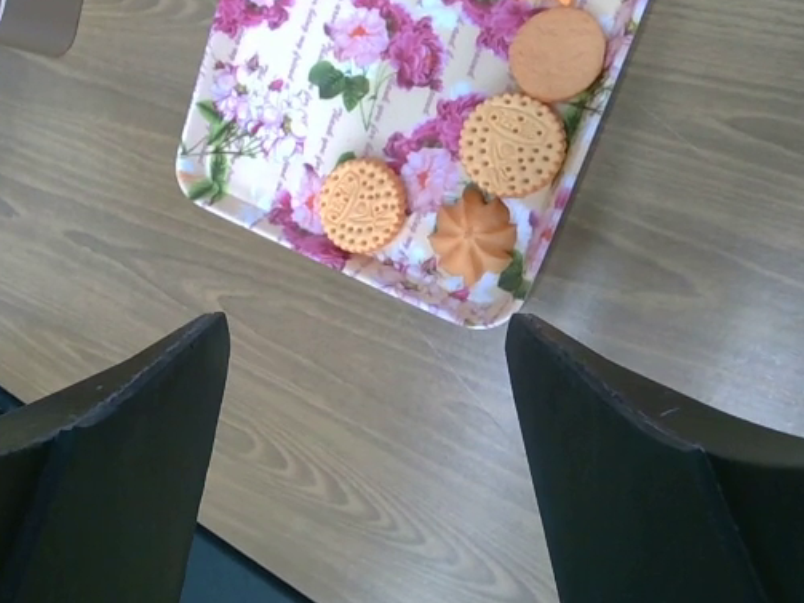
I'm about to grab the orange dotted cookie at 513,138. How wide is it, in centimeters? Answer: 4.7
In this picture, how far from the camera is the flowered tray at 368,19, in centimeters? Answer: 32.0
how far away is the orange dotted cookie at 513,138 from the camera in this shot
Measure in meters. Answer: 0.283
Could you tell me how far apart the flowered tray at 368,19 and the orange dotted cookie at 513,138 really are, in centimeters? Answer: 10.2
